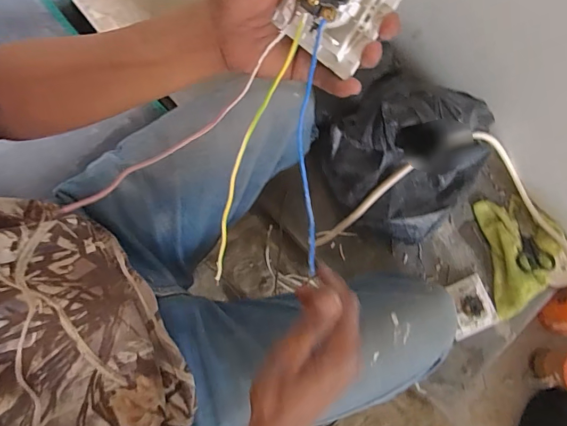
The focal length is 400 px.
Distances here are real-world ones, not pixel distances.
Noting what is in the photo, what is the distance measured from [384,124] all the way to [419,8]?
0.727 feet

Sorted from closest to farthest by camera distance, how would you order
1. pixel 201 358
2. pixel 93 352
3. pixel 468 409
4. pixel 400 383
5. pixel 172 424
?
pixel 93 352
pixel 172 424
pixel 201 358
pixel 400 383
pixel 468 409

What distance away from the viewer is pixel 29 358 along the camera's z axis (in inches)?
11.70

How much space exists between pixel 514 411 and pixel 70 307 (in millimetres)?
764

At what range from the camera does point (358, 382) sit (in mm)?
485

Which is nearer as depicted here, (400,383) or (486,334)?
(400,383)

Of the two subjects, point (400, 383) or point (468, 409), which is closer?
point (400, 383)

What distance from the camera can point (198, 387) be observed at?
444mm

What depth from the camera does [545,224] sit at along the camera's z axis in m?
0.663

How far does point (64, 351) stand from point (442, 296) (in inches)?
17.89

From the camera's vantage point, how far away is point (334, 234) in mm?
660

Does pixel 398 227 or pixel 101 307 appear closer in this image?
pixel 101 307

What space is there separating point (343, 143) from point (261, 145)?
0.146m

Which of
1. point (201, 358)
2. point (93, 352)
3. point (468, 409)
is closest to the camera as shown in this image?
point (93, 352)

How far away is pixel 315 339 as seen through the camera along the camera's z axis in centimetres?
29.4

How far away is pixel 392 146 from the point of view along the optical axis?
50.8cm

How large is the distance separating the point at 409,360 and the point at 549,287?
13.92 inches

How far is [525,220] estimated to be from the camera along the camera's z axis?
2.254 feet

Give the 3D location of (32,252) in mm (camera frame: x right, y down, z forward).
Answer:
(-193, 31, 332)

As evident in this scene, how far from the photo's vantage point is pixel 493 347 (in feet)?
2.114

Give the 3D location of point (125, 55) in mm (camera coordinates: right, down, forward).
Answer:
(-128, -131, 347)

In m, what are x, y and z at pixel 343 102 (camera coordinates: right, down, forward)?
(0.098, -0.173, 0.616)

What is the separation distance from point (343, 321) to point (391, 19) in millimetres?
216
